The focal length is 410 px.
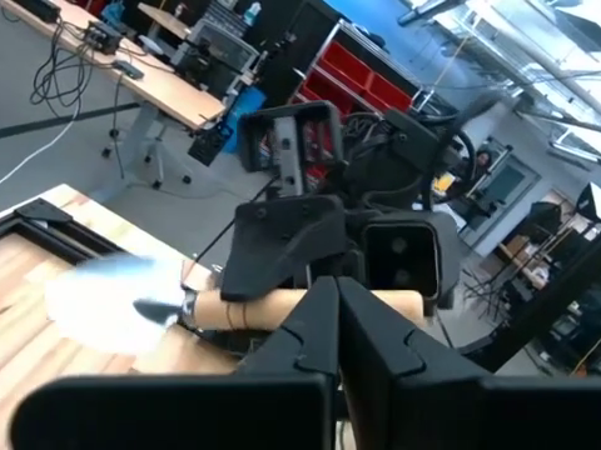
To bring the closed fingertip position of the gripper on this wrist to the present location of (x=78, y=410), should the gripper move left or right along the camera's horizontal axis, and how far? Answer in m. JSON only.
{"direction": "left", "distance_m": 0.029}

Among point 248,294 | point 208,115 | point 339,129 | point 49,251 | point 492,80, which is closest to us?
point 248,294

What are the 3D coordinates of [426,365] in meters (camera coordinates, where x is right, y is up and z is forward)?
(0.019, -0.021, 0.061)

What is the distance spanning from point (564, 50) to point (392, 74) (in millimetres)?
1791

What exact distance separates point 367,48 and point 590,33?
199.7 cm

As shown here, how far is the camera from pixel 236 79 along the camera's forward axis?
2.684 meters

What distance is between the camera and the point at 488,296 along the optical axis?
5221mm

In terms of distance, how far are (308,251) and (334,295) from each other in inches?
4.03

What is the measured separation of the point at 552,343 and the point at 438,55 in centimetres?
367.8

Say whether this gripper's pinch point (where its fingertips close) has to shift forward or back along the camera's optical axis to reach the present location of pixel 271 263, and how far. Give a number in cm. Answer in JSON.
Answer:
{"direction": "forward", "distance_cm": 6.9}

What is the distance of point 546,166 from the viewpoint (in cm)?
497.7

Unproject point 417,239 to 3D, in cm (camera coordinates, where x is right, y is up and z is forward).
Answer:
(6.5, -0.8, 22.6)

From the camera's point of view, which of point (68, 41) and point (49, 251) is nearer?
point (49, 251)

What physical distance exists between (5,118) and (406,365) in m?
2.952

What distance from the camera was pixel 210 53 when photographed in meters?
2.456

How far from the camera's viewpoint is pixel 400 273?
230 mm

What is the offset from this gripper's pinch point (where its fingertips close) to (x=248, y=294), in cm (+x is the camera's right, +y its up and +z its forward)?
(-3.1, -0.7, 5.1)

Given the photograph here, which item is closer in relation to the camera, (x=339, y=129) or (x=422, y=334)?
(x=422, y=334)

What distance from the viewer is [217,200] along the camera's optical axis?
3190 mm

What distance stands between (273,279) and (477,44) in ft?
17.013

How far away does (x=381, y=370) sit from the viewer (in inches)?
2.52

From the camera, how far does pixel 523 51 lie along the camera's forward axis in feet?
14.190

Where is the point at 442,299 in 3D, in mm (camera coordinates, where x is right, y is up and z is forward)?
(78, -41, 223)

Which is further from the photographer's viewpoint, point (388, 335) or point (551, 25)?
point (551, 25)

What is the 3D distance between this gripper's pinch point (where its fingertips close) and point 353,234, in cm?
13.2

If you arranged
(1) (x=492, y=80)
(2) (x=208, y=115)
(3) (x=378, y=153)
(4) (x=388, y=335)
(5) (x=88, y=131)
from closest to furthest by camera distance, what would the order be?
(4) (x=388, y=335)
(3) (x=378, y=153)
(2) (x=208, y=115)
(5) (x=88, y=131)
(1) (x=492, y=80)

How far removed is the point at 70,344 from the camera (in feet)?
1.638
